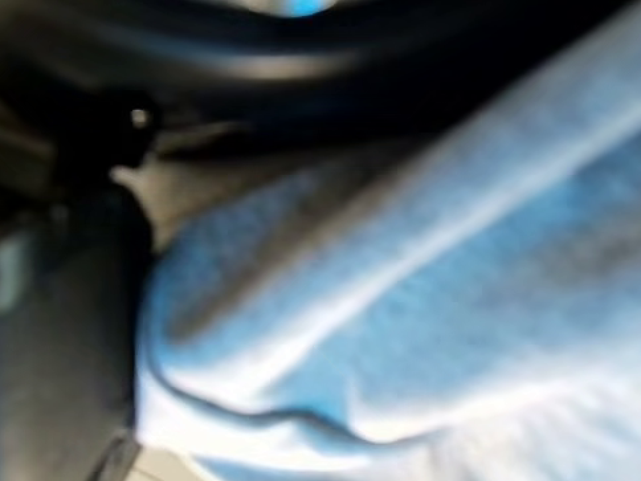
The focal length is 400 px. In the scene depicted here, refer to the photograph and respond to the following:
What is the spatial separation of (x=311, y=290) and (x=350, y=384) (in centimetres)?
2.0

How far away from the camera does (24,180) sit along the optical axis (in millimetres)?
53

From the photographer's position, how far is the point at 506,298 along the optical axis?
6.3cm

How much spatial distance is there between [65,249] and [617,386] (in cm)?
9.0

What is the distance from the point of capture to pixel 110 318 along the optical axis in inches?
2.51

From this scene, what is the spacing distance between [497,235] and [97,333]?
0.210ft

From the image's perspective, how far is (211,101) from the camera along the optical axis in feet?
0.203

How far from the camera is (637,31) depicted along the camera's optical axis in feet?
0.166

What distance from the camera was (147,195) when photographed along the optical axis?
0.072m

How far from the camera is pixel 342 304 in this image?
0.061 m

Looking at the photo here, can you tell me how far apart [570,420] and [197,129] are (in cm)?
8.4

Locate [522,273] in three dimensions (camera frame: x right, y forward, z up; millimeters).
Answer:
(31, 62, -5)

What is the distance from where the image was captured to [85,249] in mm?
57

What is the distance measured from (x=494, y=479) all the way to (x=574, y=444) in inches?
0.64

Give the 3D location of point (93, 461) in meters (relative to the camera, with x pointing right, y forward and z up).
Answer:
(-0.040, 0.068, -0.039)

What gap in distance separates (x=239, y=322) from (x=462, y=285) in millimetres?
36

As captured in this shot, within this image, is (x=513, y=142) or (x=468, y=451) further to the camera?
(x=468, y=451)

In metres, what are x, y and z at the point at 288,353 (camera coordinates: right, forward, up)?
(-0.005, 0.064, -0.018)

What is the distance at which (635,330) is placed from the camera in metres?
0.061
